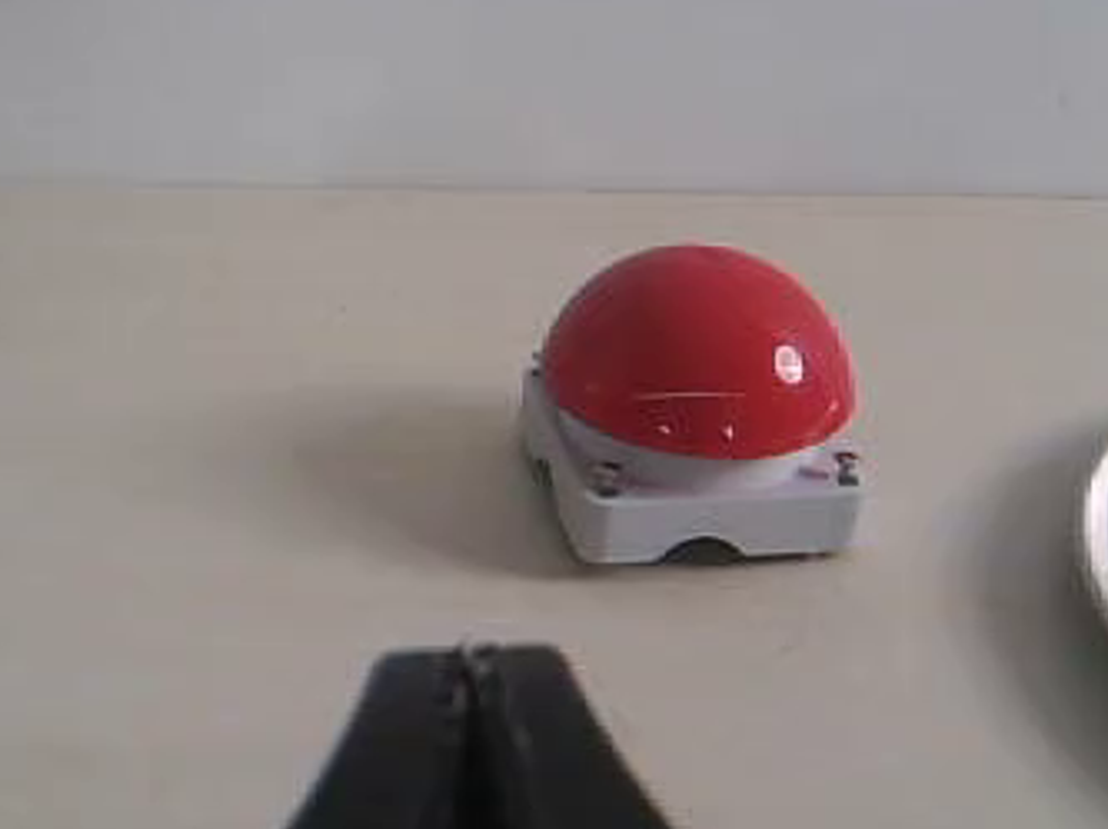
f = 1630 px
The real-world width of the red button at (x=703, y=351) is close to 100 mm.
